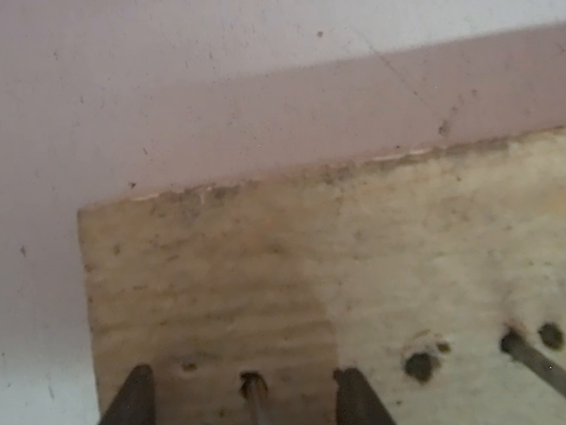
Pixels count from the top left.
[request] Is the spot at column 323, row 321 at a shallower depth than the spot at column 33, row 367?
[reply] Yes.
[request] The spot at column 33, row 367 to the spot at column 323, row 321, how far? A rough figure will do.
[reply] 3 in
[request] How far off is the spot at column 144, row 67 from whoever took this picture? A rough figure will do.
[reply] 5 in, roughly.
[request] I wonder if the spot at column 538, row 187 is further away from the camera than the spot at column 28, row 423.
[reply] No.
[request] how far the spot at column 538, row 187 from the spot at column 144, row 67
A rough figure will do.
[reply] That's roughly 4 in.
